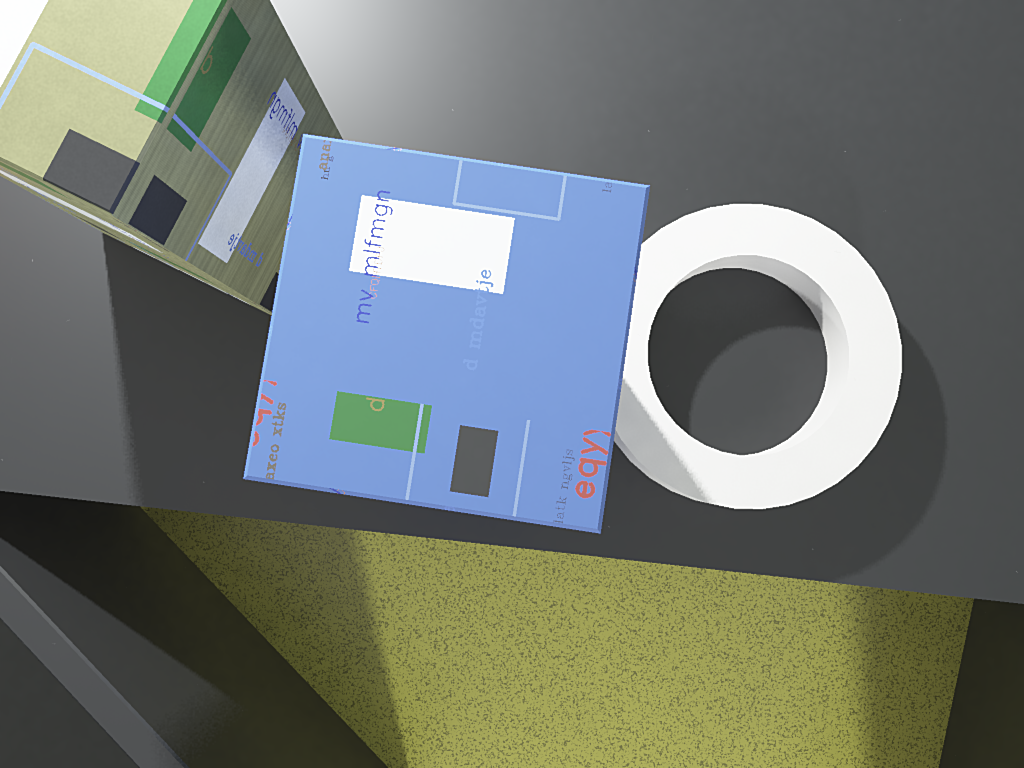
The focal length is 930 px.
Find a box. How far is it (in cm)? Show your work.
Position in the image: (449, 333)
Edge pixels: (274, 306), (624, 359)
Size in the image = √((624 - 274)² + (359 - 306)²) = 354 px
Physical size ≈ 6.7 cm
Depth = focal length · physical size / size in the image = 930 · 6.7 / 354 = 17.6 cm
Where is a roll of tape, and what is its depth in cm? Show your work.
Position in the image: (845, 332)
Edge pixels: (743, 508), (785, 209)
Size in the image = √((785 - 743)² + (508 - 209)²) = 302 px
Physical size ≈ 11.4 cm
Depth = focal length · physical size / size in the image = 930 · 11.4 / 302 = 35.1 cm
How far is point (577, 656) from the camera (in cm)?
53.7
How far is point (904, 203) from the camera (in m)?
0.38
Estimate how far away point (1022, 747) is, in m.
0.46
